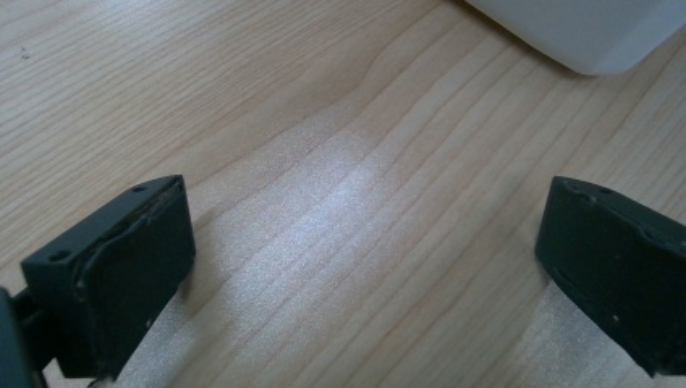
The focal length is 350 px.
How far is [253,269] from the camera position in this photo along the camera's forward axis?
0.096 metres

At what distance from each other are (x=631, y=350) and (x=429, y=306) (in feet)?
0.137

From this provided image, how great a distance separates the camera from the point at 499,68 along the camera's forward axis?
12.5cm

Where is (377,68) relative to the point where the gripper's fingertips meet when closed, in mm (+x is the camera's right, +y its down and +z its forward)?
(2, -46, 12)

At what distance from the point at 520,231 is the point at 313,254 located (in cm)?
6.0

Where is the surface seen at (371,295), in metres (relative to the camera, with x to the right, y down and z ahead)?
(0.008, 0.027, 0.094)

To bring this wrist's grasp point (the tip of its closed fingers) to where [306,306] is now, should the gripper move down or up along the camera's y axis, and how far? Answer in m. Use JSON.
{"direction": "down", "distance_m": 0.028}

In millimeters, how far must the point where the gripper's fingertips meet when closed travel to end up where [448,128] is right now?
34

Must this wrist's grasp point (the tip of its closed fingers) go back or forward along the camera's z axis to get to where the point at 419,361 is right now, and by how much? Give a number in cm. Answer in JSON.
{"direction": "back", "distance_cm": 2.4}

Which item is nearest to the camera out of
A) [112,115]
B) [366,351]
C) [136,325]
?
[136,325]

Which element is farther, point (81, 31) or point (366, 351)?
point (81, 31)

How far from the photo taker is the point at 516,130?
11.5cm

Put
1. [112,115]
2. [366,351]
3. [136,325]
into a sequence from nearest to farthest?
[136,325] < [366,351] < [112,115]

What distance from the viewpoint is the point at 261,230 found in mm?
100

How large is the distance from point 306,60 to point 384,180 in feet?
0.174

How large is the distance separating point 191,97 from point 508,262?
0.112 meters

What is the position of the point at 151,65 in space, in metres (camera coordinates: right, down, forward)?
(-0.067, -0.045, 0.122)

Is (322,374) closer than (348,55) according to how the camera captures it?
Yes

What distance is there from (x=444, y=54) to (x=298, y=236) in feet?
0.277

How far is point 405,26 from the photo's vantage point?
13.2cm

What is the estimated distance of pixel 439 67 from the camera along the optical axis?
0.409ft

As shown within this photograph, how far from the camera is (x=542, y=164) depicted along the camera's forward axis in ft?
0.361

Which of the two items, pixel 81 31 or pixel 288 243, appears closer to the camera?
pixel 288 243

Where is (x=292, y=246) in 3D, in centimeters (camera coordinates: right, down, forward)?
(-1.4, 1.5, 9.9)

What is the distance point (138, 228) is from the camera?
6.6cm

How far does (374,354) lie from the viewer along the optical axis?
0.290 ft
